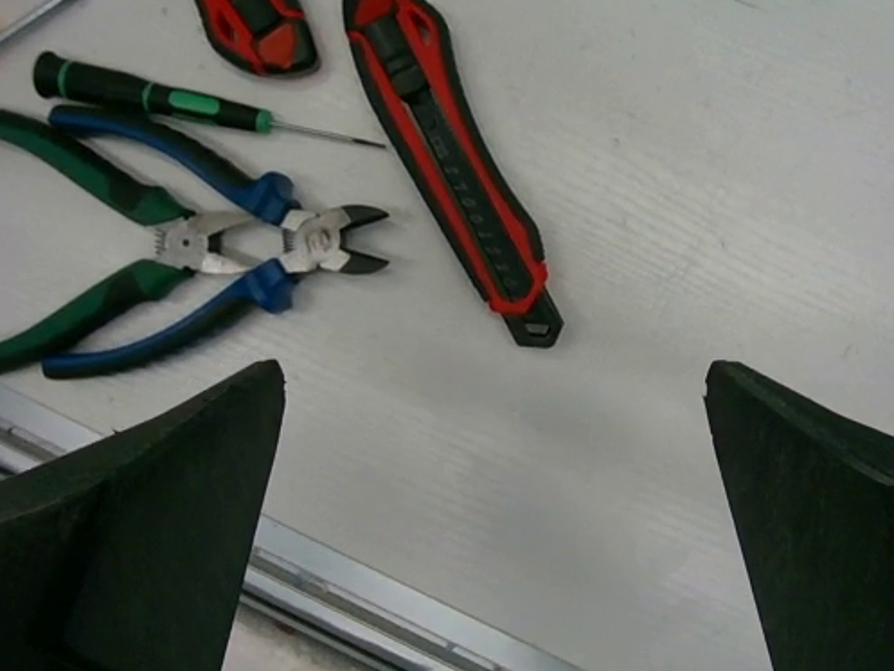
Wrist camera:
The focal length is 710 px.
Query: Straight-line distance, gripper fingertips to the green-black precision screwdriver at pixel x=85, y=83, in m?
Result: roughly 0.234 m
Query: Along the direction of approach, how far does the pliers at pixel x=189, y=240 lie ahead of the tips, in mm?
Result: roughly 115 mm
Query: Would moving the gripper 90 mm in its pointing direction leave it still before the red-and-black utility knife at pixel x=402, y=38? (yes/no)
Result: yes
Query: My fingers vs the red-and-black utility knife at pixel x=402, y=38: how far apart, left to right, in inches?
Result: left: 1.3 in
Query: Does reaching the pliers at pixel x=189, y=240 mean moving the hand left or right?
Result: left
